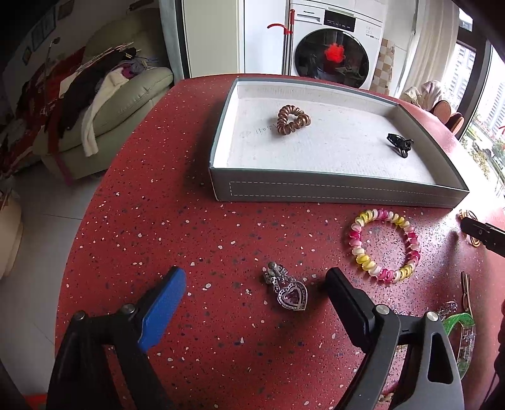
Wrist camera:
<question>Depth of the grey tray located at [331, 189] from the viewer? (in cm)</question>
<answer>The depth is 13 centimetres.</answer>
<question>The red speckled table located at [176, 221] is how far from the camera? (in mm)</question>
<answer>144 millimetres.</answer>
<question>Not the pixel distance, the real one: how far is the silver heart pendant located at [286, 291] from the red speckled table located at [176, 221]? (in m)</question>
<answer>Roughly 0.10 metres in a straight line.</answer>
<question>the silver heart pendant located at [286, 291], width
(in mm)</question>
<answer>17 millimetres</answer>
